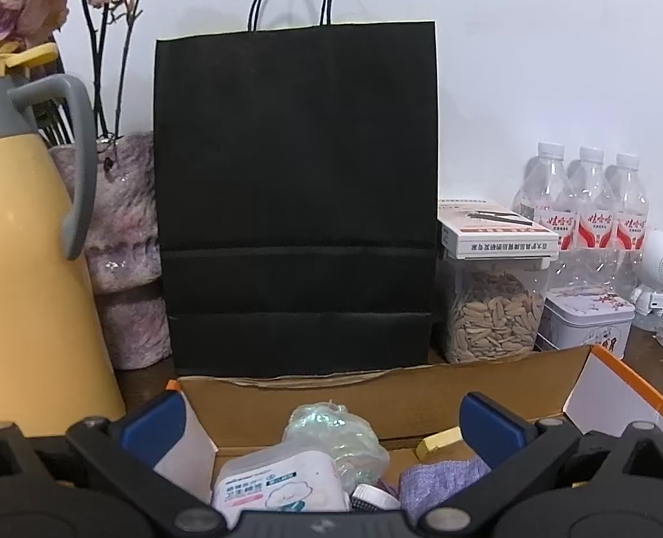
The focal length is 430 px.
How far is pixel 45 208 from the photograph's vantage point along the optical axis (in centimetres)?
23.7

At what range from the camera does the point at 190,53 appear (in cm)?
32.9

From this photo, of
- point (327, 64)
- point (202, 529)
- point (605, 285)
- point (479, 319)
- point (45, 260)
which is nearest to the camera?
point (202, 529)

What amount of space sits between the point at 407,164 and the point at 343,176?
0.180 feet

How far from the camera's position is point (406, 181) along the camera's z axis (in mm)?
353

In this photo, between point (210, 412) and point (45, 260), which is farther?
point (210, 412)

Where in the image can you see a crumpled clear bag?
[338, 434]

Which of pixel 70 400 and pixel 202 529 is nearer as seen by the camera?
pixel 202 529

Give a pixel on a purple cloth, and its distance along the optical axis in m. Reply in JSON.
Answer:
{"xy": [441, 480], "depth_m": 0.240}

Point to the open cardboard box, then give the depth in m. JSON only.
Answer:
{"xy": [438, 385], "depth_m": 0.289}

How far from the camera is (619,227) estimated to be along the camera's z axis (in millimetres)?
439

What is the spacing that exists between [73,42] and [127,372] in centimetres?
40.2

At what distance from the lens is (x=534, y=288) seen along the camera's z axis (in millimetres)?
382

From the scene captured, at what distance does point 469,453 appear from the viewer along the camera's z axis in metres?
0.29

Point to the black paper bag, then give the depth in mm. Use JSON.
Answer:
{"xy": [295, 202], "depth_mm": 366}

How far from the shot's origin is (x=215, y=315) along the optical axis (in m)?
0.39

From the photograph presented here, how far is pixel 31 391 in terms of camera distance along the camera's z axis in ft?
0.77

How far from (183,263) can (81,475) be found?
1.031 ft

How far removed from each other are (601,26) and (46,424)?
2.396 feet

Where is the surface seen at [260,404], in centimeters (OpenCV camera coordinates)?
(-4.9, 9.3, 28.1)

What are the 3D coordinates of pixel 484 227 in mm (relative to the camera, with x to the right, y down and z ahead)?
(129, -36, 343)
